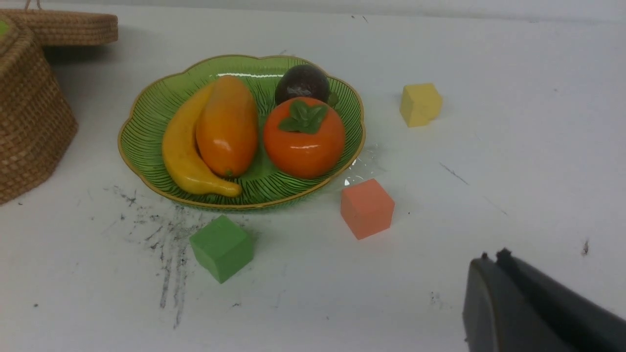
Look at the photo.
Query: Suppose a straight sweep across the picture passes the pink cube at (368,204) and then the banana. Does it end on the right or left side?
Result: Left
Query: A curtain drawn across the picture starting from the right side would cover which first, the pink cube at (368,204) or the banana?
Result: The pink cube
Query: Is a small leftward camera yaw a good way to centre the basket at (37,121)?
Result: Yes
